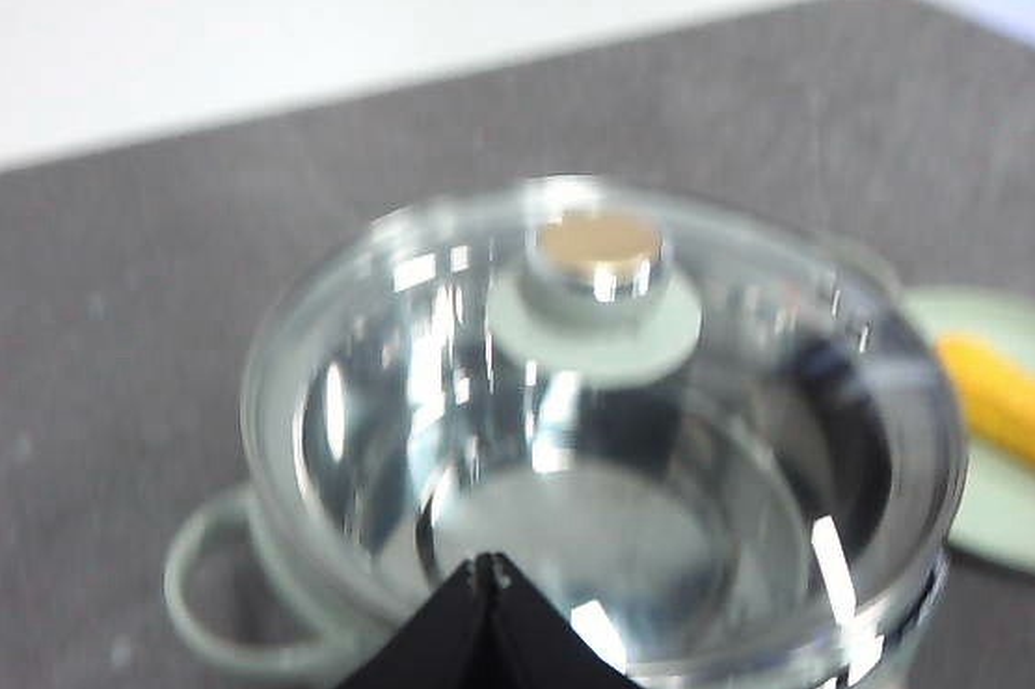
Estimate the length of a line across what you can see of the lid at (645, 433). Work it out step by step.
Real span: about 24.2 cm
Opposite edges: (256, 341), (953, 507)
Span in pixels = sqrt((953 - 256)^2 + (507 - 341)^2) = 716 px
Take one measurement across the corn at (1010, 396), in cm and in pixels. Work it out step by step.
Real span: about 4.4 cm
Opposite edges: (987, 438), (1027, 369)
Span in pixels = sqrt((1027 - 987)^2 + (438 - 369)^2) = 80 px
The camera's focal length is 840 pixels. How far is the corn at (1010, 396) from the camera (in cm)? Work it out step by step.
Depth = focal length * real span / span in pixels = 840 * 4.4 / 80 = 46.2 cm
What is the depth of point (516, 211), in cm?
37.1
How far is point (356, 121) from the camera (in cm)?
73.3
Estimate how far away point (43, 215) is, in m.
0.63
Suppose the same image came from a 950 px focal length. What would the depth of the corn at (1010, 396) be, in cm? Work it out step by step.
Depth = focal length * real span / span in pixels = 950 * 4.4 / 80 = 52.2 cm
